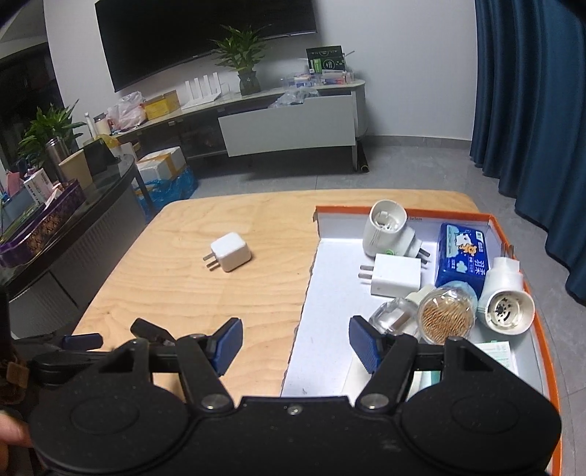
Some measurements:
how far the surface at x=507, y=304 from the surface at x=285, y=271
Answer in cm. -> About 24.5 cm.
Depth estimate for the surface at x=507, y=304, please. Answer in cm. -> About 18.7 cm.
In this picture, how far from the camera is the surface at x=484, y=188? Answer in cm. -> About 109.0 cm.
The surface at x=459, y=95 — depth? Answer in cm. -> About 117.1 cm.
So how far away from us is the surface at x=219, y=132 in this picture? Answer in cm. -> About 131.4 cm.
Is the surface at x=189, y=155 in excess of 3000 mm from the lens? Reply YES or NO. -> NO.
